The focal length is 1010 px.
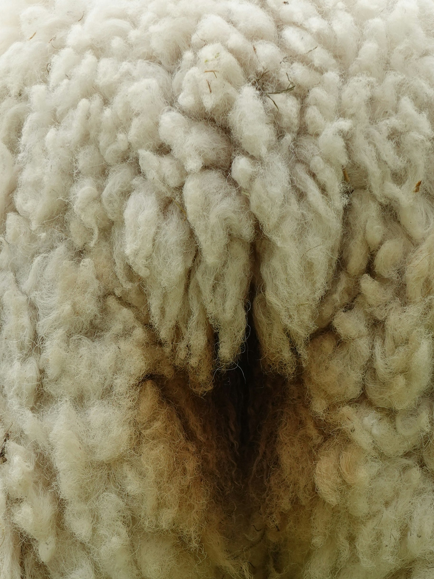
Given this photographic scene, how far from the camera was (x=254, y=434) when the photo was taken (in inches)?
60.9

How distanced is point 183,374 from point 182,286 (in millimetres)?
141

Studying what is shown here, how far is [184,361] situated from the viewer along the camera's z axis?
1423mm

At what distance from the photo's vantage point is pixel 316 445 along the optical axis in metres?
1.42

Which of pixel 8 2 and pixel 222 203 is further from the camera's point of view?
pixel 8 2

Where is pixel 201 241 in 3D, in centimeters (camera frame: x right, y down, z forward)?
(-2, -6, 137)

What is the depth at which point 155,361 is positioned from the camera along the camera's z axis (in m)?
1.43

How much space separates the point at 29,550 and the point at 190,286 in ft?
1.47

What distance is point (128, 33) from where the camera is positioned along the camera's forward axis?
4.86 ft

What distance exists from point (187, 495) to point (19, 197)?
49cm

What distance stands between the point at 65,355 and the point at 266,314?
0.28m

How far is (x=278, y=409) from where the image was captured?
4.89ft

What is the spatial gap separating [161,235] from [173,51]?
266 mm

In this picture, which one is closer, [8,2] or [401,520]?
[401,520]

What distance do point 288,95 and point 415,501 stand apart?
59cm

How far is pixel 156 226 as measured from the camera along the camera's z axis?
1381 mm

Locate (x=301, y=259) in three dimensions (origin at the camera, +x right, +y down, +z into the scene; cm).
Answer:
(11, -4, 137)

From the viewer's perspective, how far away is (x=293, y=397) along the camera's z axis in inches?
57.6

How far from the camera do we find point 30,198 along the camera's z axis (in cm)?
148

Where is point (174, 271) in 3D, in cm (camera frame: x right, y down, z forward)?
(-6, -2, 138)
